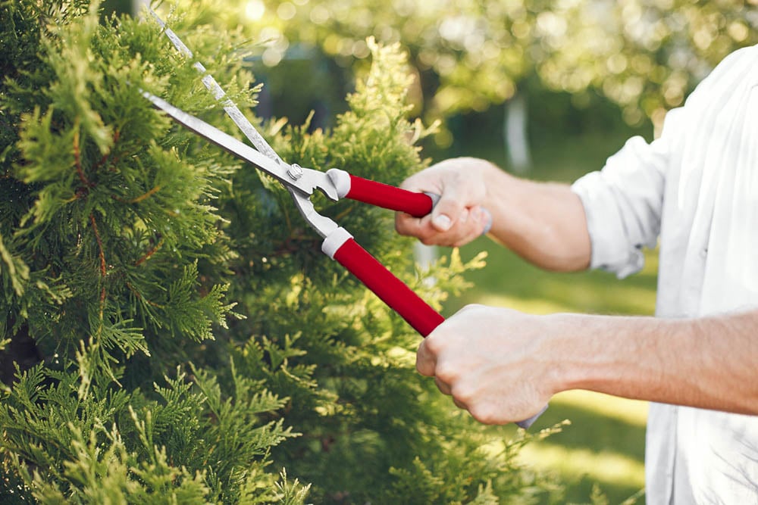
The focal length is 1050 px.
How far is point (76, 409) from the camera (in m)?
0.931
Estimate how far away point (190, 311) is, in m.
0.944
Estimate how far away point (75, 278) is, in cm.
93.0
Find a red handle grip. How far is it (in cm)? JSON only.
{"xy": [396, 294], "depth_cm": 99.8}
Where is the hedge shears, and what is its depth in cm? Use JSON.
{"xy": [333, 191], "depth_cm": 104.6}
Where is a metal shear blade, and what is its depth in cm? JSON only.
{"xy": [251, 154], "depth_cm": 97.7}
